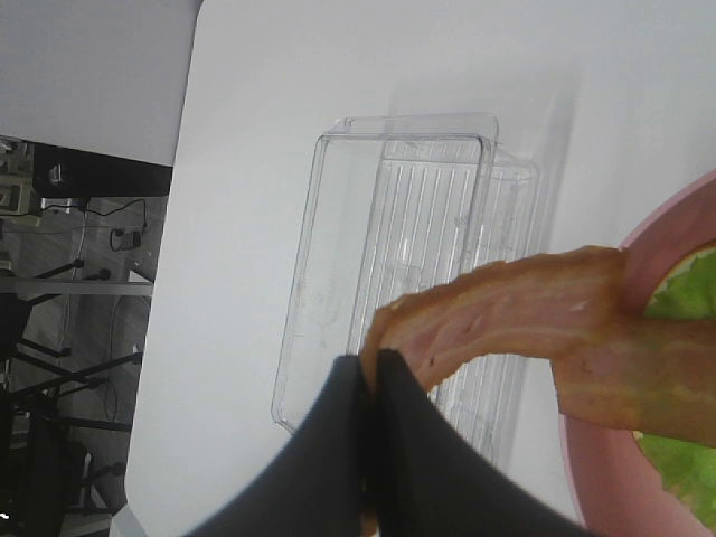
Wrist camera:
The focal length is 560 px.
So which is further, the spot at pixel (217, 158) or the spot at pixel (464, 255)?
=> spot at pixel (217, 158)
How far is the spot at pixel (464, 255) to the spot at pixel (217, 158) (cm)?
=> 36.7
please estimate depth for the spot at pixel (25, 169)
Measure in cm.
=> 381.6
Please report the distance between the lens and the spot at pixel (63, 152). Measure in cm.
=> 123.2
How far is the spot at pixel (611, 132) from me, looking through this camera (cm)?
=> 26.3
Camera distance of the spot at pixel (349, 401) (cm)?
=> 9.5
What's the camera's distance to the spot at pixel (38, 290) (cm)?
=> 239.4
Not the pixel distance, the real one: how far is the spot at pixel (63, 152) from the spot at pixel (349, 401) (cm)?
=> 132.6
